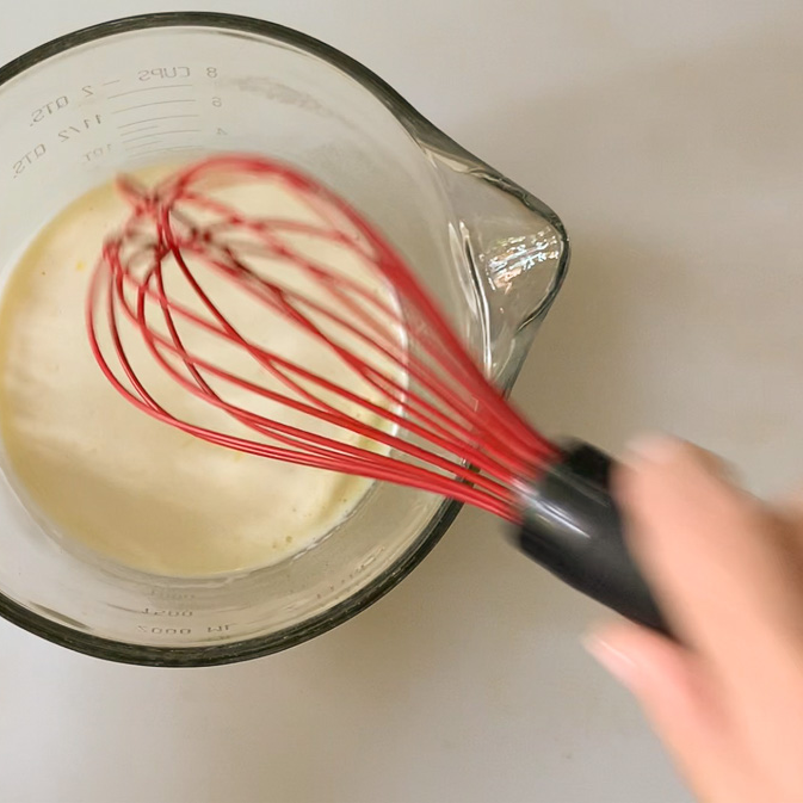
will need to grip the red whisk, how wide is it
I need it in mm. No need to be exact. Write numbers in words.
seventy-three millimetres
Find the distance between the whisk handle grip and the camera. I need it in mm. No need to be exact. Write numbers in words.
two hundred sixty-nine millimetres
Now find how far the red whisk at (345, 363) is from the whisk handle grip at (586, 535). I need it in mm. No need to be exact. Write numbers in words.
one hundred twenty-nine millimetres
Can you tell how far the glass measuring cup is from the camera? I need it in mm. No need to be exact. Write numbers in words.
four hundred fourteen millimetres
